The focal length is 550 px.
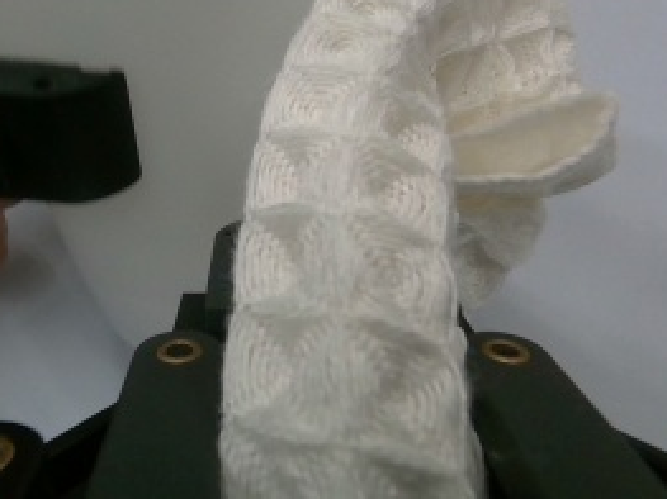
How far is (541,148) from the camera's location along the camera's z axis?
0.331 ft

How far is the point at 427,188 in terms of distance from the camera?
73mm

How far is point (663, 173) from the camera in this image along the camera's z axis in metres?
0.192

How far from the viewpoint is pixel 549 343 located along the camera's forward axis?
164 millimetres

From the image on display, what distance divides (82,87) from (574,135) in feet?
0.271

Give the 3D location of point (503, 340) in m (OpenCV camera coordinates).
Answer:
(0.025, 0.013, 0.085)

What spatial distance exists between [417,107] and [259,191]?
2.5 centimetres

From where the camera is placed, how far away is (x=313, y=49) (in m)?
0.079

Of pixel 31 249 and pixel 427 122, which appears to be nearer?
pixel 427 122

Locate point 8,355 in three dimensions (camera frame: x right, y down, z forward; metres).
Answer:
(-0.119, 0.039, 0.190)

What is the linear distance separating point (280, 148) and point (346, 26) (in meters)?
0.022

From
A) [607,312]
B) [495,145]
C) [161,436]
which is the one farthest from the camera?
[607,312]

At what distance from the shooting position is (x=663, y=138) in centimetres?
20.0

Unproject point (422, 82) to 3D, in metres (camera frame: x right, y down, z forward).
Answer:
(0.013, -0.025, 0.082)

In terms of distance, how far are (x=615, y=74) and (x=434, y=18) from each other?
165 mm

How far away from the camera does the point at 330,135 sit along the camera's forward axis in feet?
0.235

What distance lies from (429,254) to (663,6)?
0.236 meters

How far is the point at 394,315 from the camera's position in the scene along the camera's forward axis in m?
0.064

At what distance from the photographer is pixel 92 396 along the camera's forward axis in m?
0.174

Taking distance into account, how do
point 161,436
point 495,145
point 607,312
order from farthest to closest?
point 607,312, point 495,145, point 161,436

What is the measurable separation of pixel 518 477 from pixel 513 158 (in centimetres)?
5.8

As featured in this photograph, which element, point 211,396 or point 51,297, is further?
point 51,297

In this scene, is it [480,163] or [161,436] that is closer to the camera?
[161,436]
